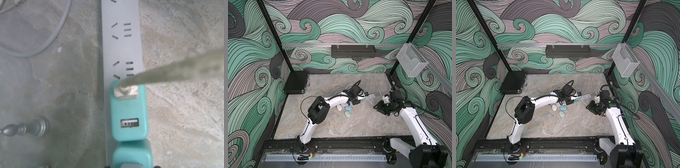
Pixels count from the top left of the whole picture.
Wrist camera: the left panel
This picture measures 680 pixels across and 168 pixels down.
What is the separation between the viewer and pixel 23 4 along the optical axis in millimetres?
284

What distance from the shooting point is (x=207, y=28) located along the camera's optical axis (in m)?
0.151

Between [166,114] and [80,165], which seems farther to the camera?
[80,165]

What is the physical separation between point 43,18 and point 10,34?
75 millimetres

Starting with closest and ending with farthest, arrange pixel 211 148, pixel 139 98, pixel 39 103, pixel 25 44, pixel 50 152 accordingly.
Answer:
pixel 139 98 < pixel 211 148 < pixel 50 152 < pixel 39 103 < pixel 25 44

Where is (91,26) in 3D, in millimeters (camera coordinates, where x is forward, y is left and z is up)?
(217, 29, 80)

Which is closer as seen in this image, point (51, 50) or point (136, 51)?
point (136, 51)

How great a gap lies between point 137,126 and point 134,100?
0.015 metres

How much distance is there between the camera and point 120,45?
0.152 metres

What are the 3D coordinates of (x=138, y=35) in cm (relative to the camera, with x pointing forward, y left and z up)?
(15.0, -2.9, 4.8)

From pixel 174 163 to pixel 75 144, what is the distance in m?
0.131

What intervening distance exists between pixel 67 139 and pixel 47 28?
174mm

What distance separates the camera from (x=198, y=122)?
0.139 meters

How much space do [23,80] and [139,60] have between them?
0.679 ft

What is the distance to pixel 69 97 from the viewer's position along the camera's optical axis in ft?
0.697

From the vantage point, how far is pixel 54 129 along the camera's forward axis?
0.704 feet

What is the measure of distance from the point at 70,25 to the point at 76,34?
20 mm

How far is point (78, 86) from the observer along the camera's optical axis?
0.688 ft

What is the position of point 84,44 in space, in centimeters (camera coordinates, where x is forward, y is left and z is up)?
(21.7, 3.9, 5.4)

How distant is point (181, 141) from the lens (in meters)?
0.143

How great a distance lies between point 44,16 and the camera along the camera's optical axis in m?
0.260

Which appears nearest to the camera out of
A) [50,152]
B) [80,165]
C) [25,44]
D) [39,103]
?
[80,165]

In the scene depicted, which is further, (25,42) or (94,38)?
(25,42)
